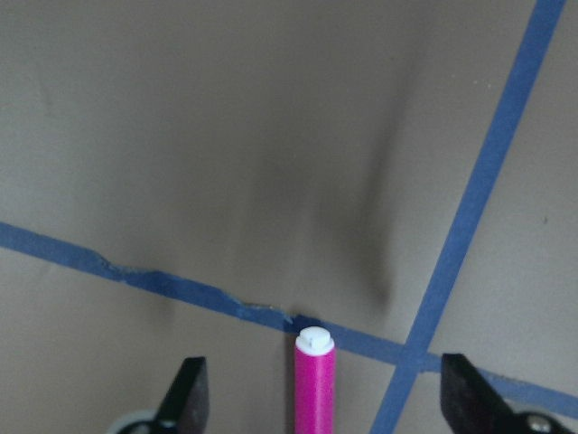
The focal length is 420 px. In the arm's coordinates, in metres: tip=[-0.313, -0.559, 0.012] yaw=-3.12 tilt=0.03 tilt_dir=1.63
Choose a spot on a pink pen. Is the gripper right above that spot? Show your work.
Pink pen: pixel (314, 384)
Going straight down, the gripper lands at: (321, 364)
Error right in the image ≈ -0.002 m
Error up in the image ≈ -0.009 m
Image right, in the arm's axes = (cos(yaw), sin(yaw)) = (cos(-3.12), sin(-3.12)) = (-1.000, -0.022)
Image up, in the arm's axes = (-sin(yaw), cos(yaw)) = (0.022, -1.000)
Move = error right * image right + error up * image up = -0.002 * (-1.000, -0.022) + (-0.009) * (0.022, -1.000) = (0.002, 0.009) m
New position = tip + move = (-0.313, -0.559) + (0.002, 0.009) = (-0.311, -0.550) m
Length of the move = sqrt(0.002^2 + 0.009^2) = 0.009 m
Lined up (within 0.02 m)? 0.009 < 0.02, so yes
